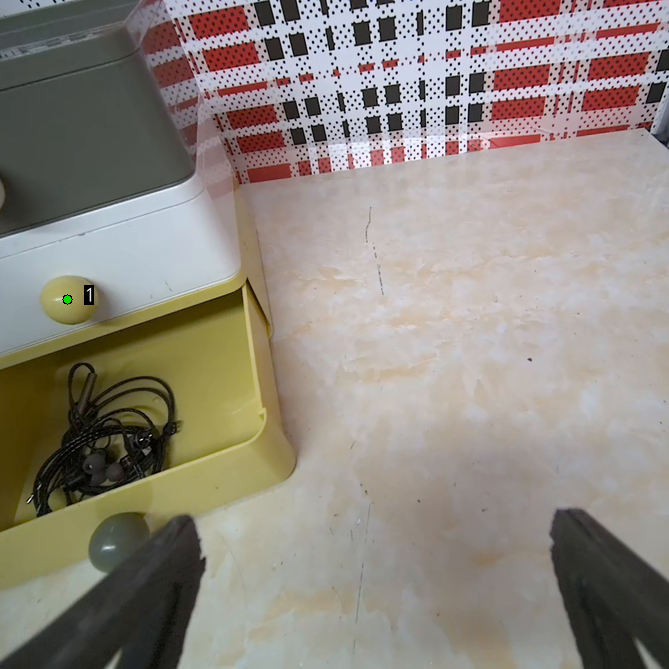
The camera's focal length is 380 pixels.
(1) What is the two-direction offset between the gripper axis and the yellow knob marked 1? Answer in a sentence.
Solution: The in-plane displacement between the gripper axis and the yellow knob marked 1 amounts to 0.189 m to the left and 0.001 m up.
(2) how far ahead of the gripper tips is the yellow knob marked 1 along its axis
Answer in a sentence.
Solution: Along the tool axis, the yellow knob marked 1 sits beyond the tool tip by 0.148 m.
